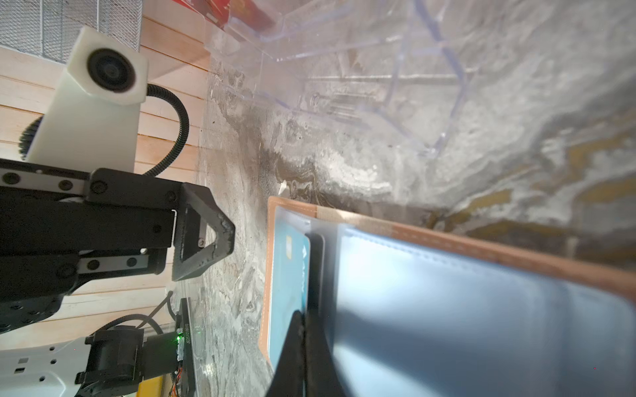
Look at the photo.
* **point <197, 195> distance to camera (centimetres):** 14
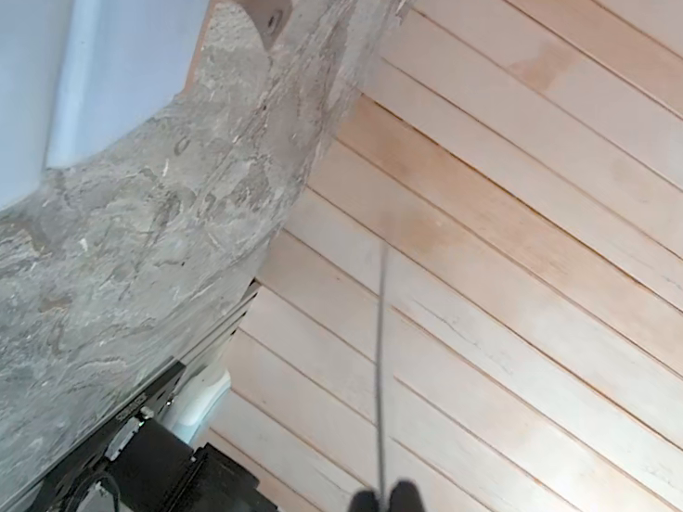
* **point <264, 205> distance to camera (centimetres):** 58
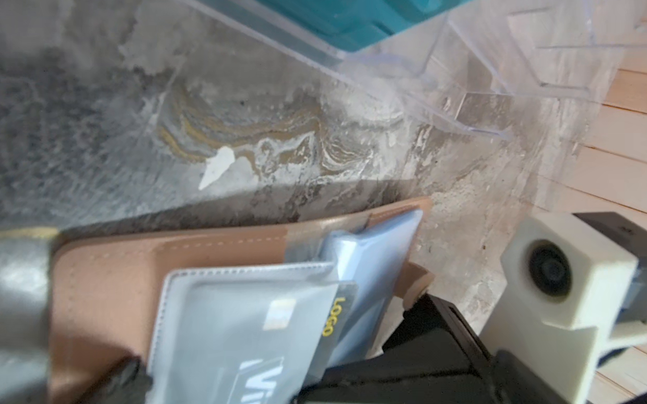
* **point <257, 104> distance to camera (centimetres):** 9
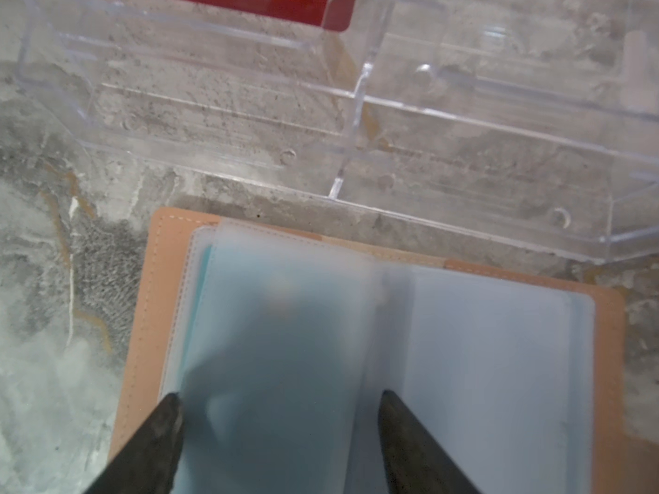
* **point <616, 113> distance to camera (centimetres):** 13
